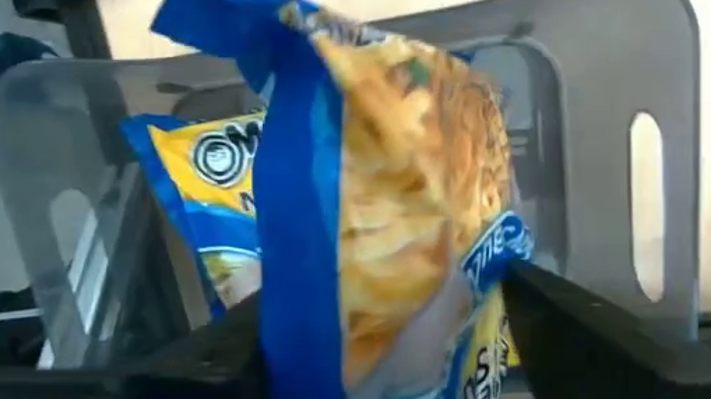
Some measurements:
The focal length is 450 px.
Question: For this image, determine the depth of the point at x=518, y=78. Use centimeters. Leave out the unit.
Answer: 19

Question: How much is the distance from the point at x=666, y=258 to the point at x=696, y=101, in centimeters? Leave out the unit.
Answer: 7

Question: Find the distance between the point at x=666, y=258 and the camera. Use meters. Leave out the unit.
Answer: 0.20

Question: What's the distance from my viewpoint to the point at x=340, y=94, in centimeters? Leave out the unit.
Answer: 6

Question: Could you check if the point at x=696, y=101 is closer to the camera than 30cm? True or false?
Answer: True.

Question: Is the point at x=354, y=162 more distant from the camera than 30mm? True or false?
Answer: True.

